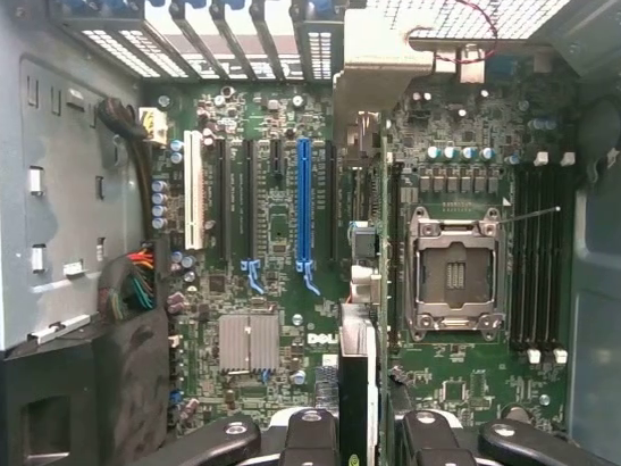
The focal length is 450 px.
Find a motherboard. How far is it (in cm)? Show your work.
Position in the image: (274, 215)
Endpoints: (172, 247), (569, 243)
Apparent size = √((569 - 172)² + (247 - 243)²) = 397 px
Actual size ≈ 30.3 cm
Distance = focal length × actual size / apparent size = 450 × 30.3 / 397 = 34.3 cm
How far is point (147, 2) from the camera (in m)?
0.221
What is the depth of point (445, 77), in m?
0.319
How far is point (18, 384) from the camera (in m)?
0.198
